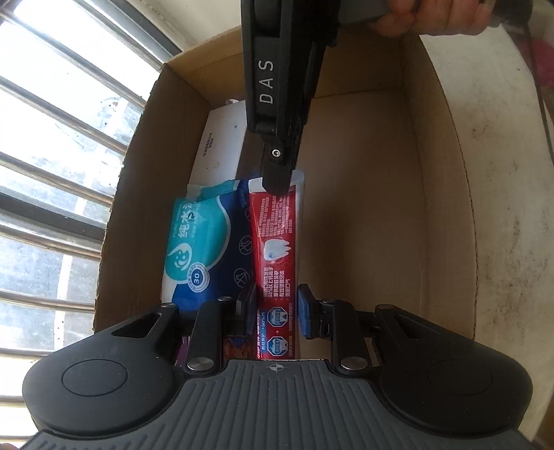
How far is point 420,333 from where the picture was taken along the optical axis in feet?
0.247

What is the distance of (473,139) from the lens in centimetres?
15.9

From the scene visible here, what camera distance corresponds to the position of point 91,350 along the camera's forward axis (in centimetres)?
5.6

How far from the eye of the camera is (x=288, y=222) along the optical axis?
0.469ft

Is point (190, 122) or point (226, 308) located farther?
point (190, 122)

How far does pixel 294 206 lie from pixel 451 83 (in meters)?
0.191

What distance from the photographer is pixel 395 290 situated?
15.9 cm

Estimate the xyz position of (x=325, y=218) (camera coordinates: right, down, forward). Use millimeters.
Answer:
(32, -9, 196)

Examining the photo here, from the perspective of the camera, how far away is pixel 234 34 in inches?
6.27

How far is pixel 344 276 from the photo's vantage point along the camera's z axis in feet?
0.586

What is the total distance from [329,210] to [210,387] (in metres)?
0.161

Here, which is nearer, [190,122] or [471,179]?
[471,179]

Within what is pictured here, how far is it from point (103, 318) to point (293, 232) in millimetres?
157

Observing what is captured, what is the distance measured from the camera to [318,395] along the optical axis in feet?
0.170

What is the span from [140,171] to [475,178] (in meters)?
0.260

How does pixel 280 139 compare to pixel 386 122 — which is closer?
pixel 280 139

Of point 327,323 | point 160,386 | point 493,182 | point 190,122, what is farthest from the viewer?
point 190,122

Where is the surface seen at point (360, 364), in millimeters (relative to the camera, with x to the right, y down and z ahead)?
(21, 36, 63)

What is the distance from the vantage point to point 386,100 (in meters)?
0.198

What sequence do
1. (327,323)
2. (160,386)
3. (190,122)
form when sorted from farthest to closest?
(190,122)
(327,323)
(160,386)

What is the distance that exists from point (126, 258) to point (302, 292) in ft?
0.462

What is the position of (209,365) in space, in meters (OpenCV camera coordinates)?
(-0.020, 0.036, 0.062)

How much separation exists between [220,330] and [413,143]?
0.612 ft
